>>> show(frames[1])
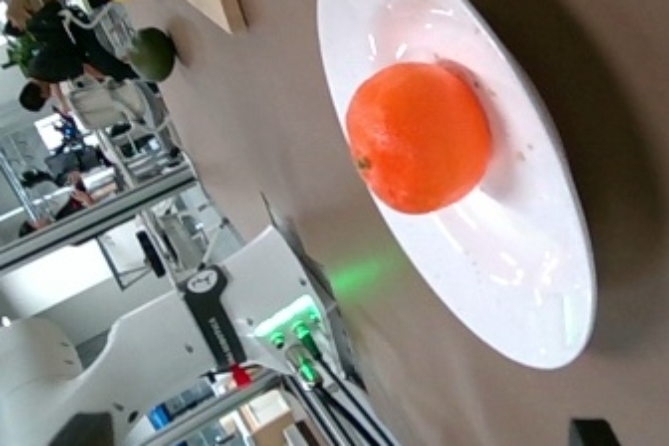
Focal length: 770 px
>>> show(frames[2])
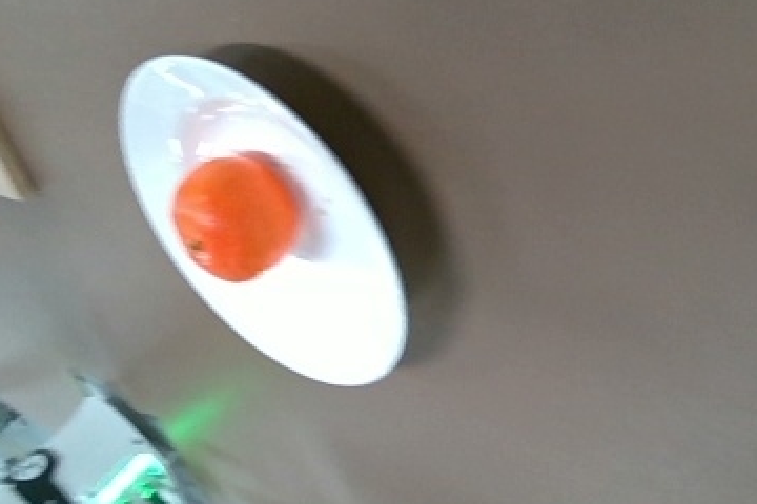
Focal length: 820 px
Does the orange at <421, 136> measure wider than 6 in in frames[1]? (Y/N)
N.

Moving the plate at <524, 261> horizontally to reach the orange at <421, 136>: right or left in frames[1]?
Left.

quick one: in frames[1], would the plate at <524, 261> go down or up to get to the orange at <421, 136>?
Up.

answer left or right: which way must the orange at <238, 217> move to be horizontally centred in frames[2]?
Right.

